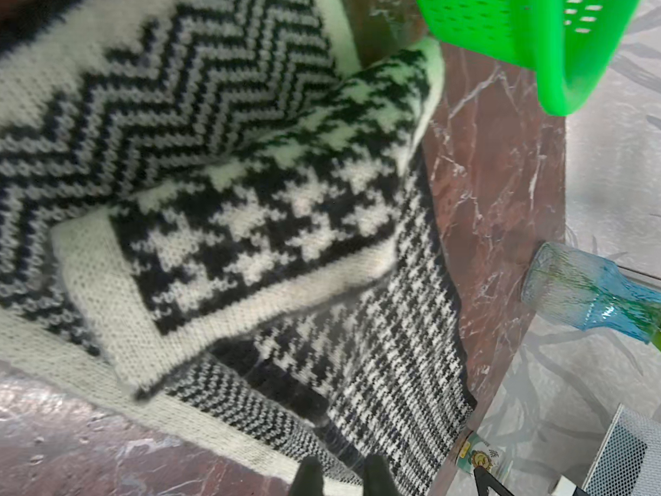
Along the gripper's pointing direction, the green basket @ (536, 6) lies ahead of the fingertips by 4.2 in.
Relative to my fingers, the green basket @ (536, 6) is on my right.
